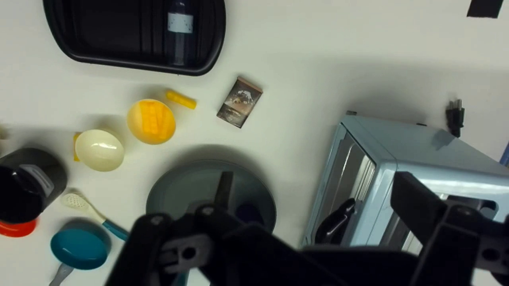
Prompt: Measure the width of the empty cream bowl from the image.
A: 5 cm
B: 8 cm
Response: B

Prompt: How far does the black tray lie from the point of view of this shot?
A: 67 cm
B: 45 cm
Response: B

